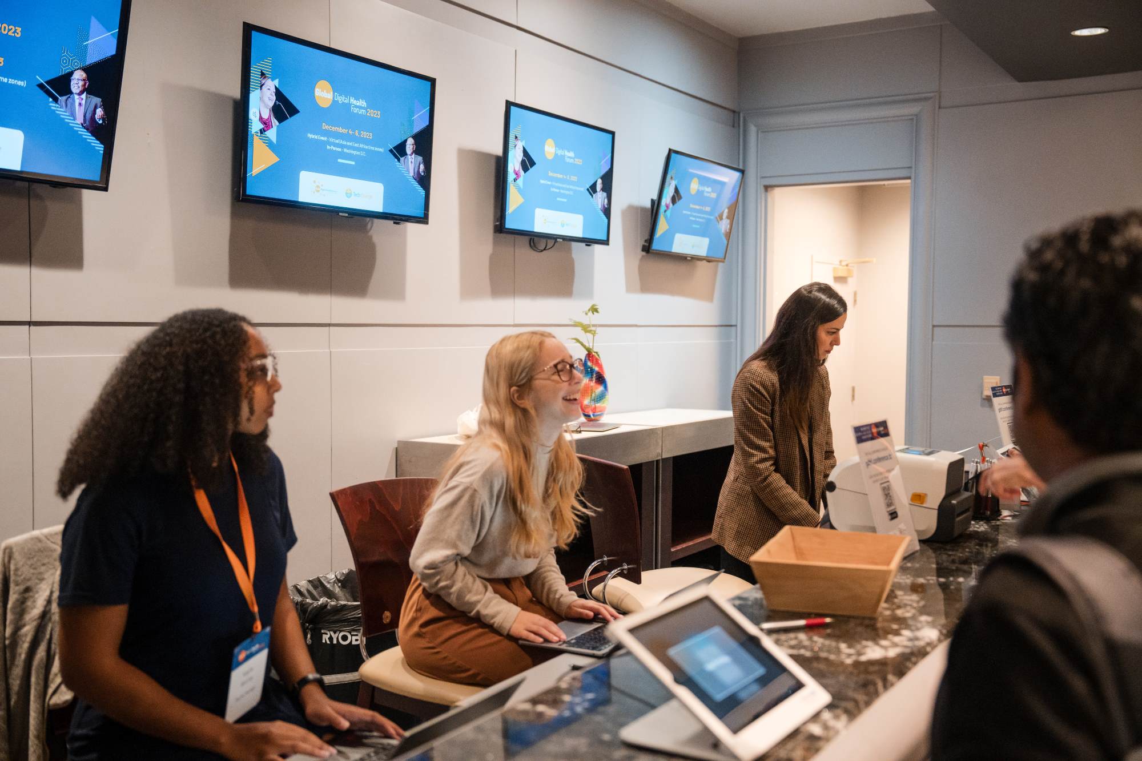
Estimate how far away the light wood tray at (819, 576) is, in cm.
162.4
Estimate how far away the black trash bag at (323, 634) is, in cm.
284.2
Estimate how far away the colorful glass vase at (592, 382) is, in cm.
428.1
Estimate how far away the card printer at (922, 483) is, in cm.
231.2
